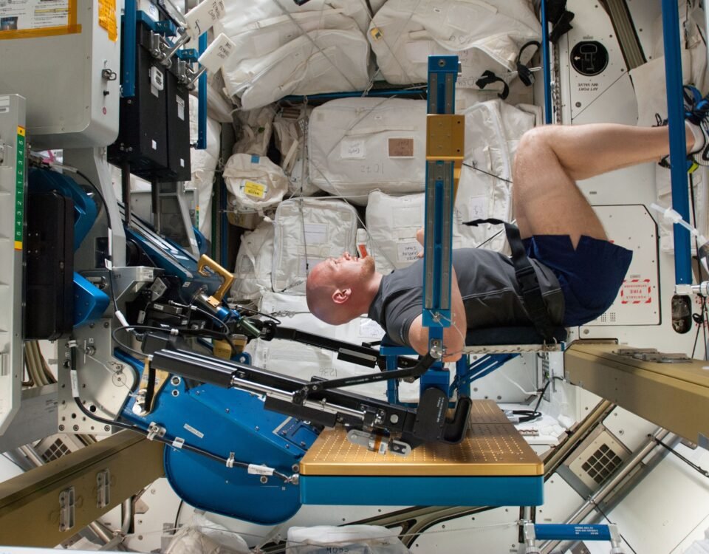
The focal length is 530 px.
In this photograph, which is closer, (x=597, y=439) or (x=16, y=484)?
(x=16, y=484)

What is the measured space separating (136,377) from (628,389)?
2045 millimetres

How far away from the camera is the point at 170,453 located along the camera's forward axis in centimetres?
301

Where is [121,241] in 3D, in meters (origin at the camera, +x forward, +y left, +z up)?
(2.42, 1.06, 0.16)

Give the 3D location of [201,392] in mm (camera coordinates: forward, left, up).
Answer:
(2338, 673, -510)

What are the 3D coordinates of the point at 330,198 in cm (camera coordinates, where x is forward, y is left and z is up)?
(447, 20, 66)

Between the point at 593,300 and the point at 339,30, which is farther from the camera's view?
the point at 339,30

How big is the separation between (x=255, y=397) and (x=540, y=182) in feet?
5.29

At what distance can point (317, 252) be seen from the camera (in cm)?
432

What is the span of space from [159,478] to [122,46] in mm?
2555

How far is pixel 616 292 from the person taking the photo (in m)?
2.14

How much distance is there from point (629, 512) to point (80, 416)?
322cm

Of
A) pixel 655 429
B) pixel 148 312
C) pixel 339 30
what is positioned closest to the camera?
pixel 148 312

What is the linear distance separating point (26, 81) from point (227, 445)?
1.81 meters

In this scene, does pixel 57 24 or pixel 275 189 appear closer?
pixel 57 24

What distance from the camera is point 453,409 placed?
2.15 m

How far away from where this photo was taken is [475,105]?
164 inches

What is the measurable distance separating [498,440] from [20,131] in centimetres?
225

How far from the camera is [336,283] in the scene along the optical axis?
2.48 meters

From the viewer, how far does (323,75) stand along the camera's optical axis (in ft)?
14.5

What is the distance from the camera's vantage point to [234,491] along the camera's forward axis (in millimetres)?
2824

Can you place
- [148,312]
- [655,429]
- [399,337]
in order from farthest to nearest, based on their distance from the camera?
[655,429]
[148,312]
[399,337]

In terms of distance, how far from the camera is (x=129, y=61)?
8.13 feet
